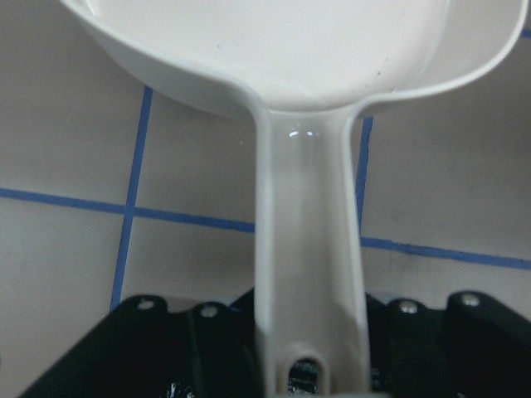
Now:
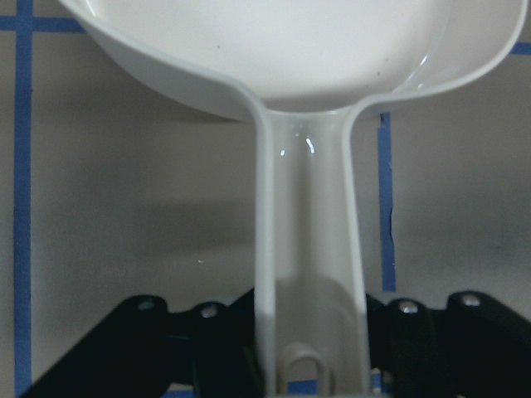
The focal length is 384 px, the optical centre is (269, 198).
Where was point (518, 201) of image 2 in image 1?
[466, 152]
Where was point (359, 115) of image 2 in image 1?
moved
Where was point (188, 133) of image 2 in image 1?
hidden
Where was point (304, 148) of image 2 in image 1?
moved
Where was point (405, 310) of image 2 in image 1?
on the gripper
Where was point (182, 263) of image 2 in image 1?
[235, 162]
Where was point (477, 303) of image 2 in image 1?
on the gripper
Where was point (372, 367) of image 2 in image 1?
on the gripper
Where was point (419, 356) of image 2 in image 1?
on the gripper
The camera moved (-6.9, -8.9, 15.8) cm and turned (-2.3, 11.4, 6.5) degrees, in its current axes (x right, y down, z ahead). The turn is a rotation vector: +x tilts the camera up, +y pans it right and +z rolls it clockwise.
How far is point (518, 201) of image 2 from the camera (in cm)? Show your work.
Same point in image 1: (466, 152)
Lens distortion: small
Corrected for the turn = (466, 152) rotated by (2.3, -11.4, -6.5) degrees = (372, 124)
Parallax in x = 372 - 518 = -146 px
Pixels from centre = 372 - 269 = 103 px
Depth = (focal length · move right - pixels from centre · move ahead) / parallax = (384 · (-6.9) - 103 · 15.8) / (-146) = (-2649.6 - 1627.4) / (-146) = -4277 / (-146) = 29.3 cm
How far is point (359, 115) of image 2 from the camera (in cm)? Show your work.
Same point in image 1: it moved, so can't triangulate
Depth by eye ≈ 14.4 cm
